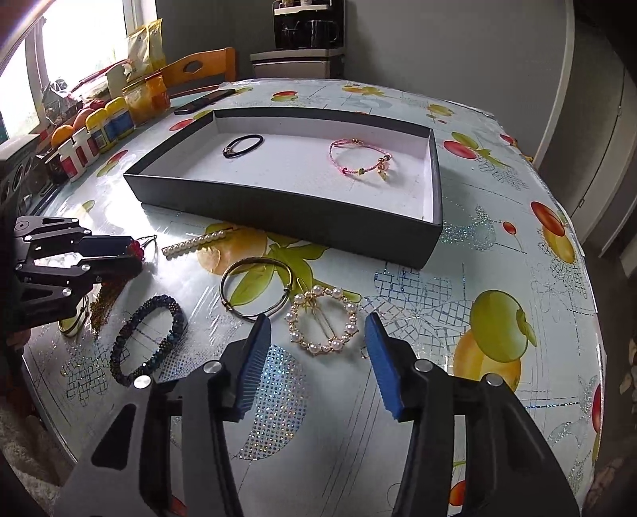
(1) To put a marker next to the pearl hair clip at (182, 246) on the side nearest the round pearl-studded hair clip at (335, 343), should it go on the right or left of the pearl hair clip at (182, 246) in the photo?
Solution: right
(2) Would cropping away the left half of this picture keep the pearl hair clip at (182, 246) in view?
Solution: no
